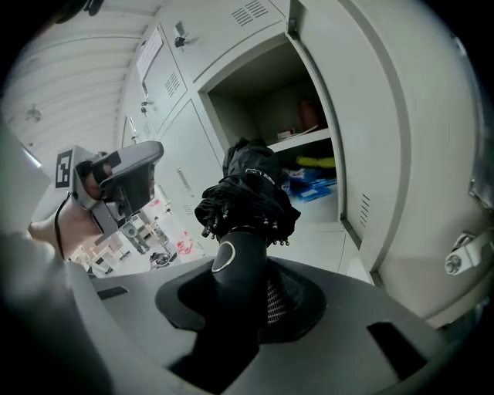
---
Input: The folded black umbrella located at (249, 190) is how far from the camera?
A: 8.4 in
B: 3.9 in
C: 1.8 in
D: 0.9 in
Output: B: 3.9 in
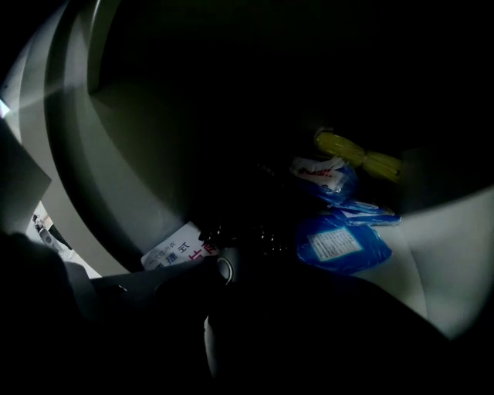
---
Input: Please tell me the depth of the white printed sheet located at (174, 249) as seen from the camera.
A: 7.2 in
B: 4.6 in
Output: B: 4.6 in
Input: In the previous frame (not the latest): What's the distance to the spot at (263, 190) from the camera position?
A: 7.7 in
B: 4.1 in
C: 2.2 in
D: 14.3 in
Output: B: 4.1 in
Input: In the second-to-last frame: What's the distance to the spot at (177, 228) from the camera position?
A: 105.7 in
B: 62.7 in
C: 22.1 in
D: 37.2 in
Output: B: 62.7 in
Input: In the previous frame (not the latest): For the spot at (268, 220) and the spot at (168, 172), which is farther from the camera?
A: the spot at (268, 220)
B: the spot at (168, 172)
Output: B: the spot at (168, 172)
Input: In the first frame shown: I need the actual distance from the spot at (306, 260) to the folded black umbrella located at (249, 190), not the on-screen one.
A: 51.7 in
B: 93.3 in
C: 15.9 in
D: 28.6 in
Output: C: 15.9 in
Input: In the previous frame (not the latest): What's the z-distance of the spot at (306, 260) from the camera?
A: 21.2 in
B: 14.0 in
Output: B: 14.0 in
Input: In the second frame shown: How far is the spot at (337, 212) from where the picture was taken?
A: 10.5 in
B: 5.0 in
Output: B: 5.0 in
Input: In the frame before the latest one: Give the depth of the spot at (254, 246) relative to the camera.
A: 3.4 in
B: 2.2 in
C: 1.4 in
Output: A: 3.4 in
